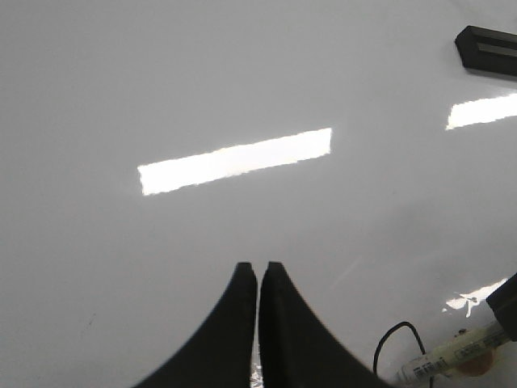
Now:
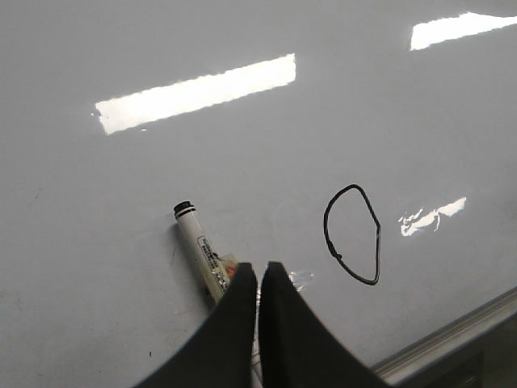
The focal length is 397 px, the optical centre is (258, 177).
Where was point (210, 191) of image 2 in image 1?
hidden
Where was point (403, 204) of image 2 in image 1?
hidden
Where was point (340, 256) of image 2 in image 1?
out of view
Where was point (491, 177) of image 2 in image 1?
out of view
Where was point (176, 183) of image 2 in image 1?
hidden
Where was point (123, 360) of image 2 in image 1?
out of view
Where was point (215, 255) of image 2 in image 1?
out of view
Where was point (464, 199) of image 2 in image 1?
out of view
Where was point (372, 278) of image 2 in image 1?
out of view
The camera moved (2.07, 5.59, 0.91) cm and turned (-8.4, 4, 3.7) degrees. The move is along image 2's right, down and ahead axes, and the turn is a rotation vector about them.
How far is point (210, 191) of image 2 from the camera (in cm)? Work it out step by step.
Match in image 1: hidden, so can't triangulate
Depth by eye ~ 31.2 cm
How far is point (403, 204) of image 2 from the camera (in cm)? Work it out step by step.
Match in image 1: hidden, so can't triangulate
Depth by eye ~ 35.5 cm
